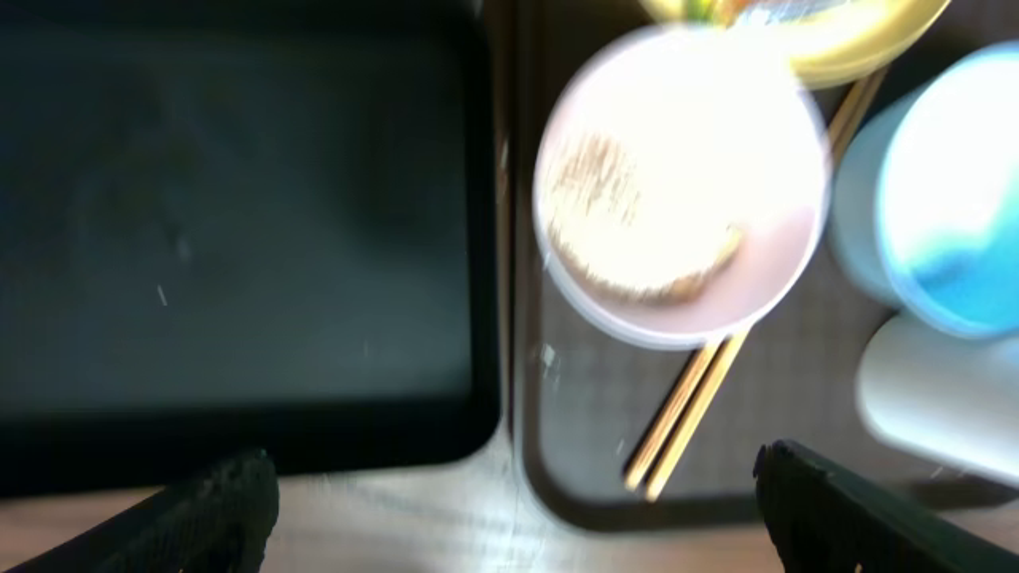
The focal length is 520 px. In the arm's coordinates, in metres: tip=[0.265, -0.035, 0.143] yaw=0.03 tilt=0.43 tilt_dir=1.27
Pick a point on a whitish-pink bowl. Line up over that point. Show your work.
Whitish-pink bowl: at (749, 175)
Going straight down, the gripper lands at: (464, 342)
Offset right in the picture ≈ 0.125 m
Offset up in the picture ≈ 0.078 m
Picture right, in the arm's axes = (cos(yaw), sin(yaw)) = (cos(0.03), sin(0.03)) = (1.000, 0.030)
Picture up, in the arm's axes = (-sin(yaw), cos(yaw)) = (-0.030, 1.000)
Move = offset right × picture right + offset up × picture up = 0.125 × (1.000, 0.030) + 0.078 × (-0.030, 1.000) = (0.123, 0.082) m
Target = tip + move = (0.265, -0.035) + (0.123, 0.082) = (0.388, 0.047) m
Distance to move = √(0.123² + 0.082²) = 0.148 m
Lined up before the move (within 0.02 m)? 0.148 ≥ 0.02, so no
